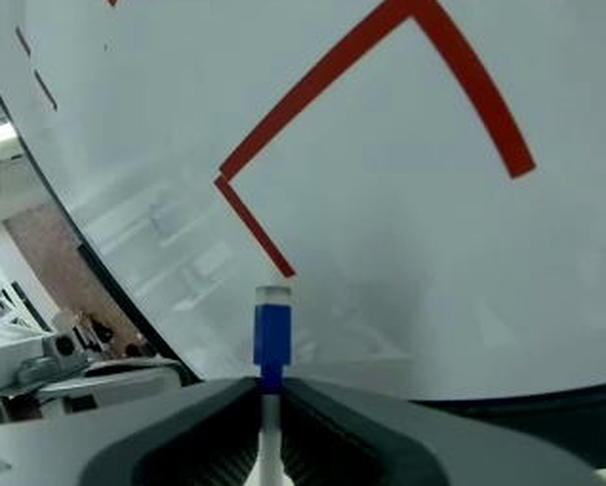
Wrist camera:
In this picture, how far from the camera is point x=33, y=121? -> About 0.283 m.
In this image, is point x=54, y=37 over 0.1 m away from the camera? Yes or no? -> yes
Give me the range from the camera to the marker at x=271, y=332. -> Roughly 0.121 m from the viewpoint.
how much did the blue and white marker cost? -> can't tell from the photo
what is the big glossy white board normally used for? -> writing and drawing on
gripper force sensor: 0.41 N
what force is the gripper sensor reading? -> the gripper force sensor reads 0.41 N.
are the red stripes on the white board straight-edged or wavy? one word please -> straight-edged
